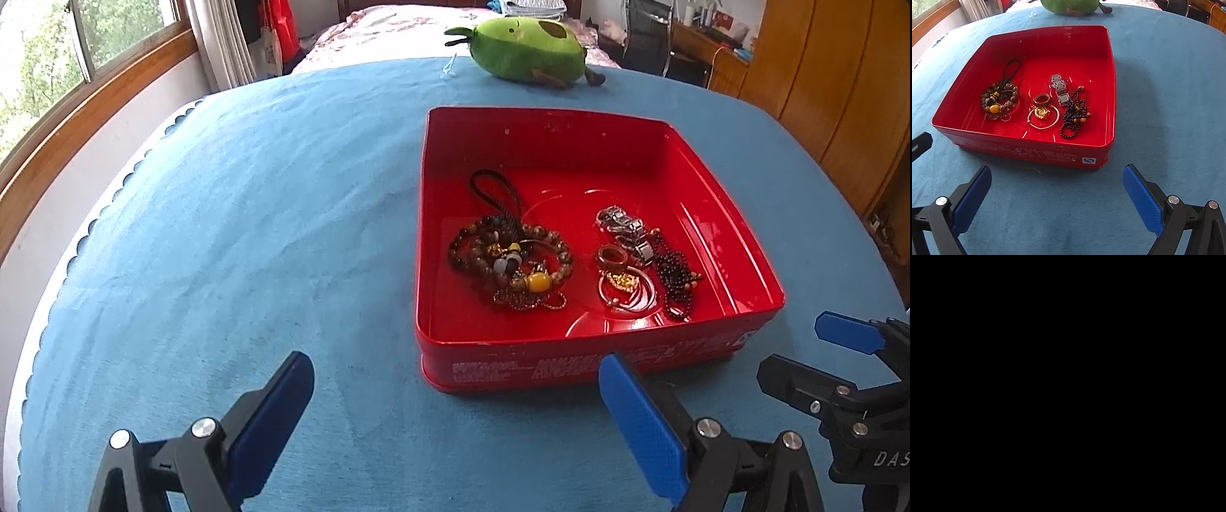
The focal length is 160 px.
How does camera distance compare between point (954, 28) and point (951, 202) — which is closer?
point (951, 202)

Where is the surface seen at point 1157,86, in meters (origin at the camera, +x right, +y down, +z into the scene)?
(0.157, -0.071, 0.253)

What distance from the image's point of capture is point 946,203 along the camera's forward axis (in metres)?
0.058

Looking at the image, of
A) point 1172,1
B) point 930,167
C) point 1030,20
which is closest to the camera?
point 930,167

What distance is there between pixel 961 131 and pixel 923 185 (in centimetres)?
17.4

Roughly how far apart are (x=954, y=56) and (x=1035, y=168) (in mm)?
468

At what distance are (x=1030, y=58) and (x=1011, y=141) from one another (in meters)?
0.235

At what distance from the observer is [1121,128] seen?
0.728 ft

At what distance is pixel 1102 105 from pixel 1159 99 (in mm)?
102

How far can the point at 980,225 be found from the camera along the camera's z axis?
0.168 meters

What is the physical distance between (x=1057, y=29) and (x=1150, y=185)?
0.290 m

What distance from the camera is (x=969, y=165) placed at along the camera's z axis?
0.700 feet

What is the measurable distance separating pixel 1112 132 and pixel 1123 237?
0.126m

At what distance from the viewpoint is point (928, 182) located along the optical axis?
0.650 feet

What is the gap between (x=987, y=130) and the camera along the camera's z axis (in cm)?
24.2

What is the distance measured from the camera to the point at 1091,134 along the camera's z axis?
0.221 m

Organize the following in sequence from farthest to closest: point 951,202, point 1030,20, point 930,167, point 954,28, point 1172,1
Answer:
point 1172,1 → point 954,28 → point 1030,20 → point 930,167 → point 951,202

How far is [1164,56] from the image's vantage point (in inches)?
11.44

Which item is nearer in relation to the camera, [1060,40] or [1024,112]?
[1024,112]

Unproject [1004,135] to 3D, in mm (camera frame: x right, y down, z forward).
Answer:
(-97, 13, 234)

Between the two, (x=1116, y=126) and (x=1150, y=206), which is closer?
(x=1150, y=206)

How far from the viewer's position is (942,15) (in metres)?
1.003

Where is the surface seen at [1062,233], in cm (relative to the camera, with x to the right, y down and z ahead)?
(-0.6, 12.4, 16.2)
